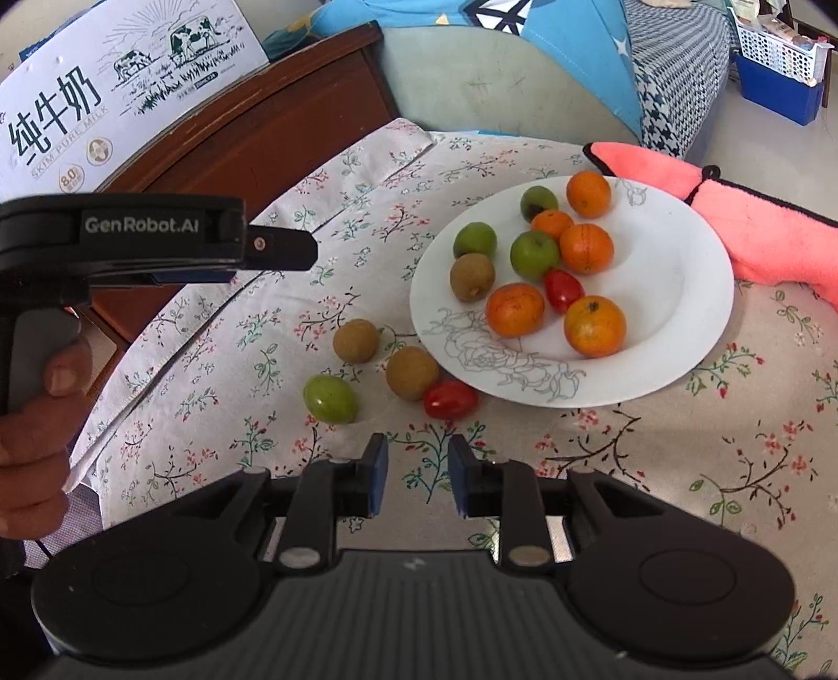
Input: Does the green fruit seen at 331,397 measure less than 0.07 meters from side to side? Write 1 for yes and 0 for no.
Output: 1
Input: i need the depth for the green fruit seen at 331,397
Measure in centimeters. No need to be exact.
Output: 21 centimeters.
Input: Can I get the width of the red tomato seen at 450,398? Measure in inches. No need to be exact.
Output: 1 inch.
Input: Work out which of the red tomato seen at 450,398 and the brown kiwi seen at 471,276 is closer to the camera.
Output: The red tomato.
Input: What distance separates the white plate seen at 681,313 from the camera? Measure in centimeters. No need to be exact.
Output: 17 centimeters.
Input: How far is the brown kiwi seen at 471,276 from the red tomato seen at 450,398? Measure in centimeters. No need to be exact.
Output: 8 centimeters.
